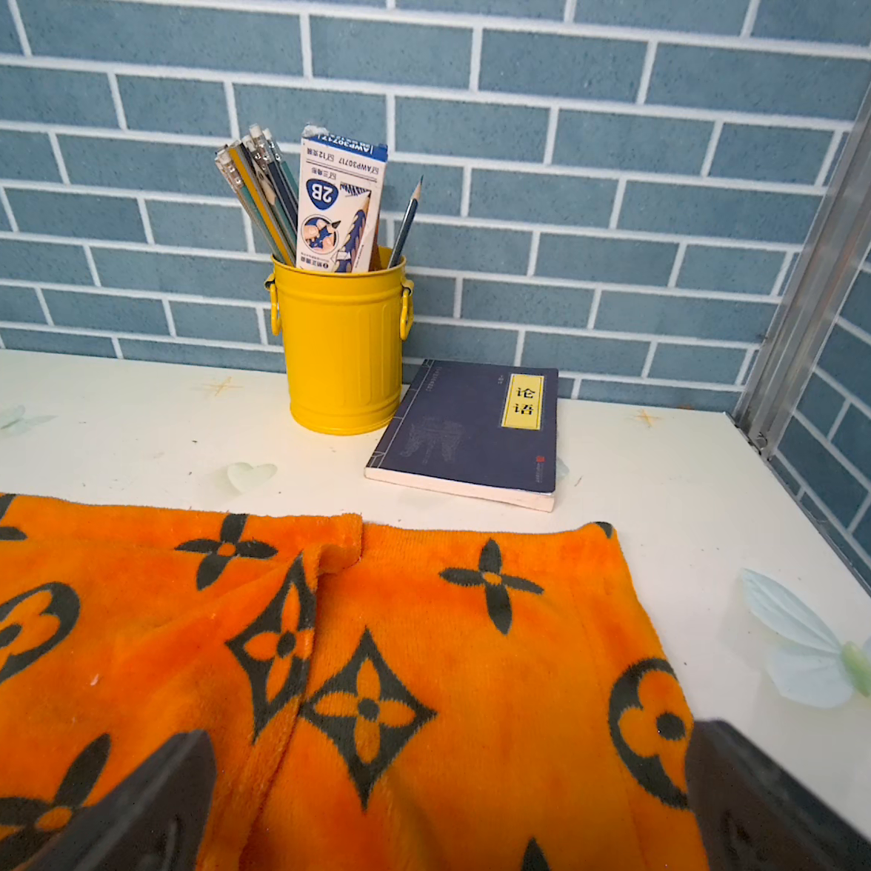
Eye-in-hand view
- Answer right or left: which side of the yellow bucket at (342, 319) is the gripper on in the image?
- Right.
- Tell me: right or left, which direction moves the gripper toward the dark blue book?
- Right.
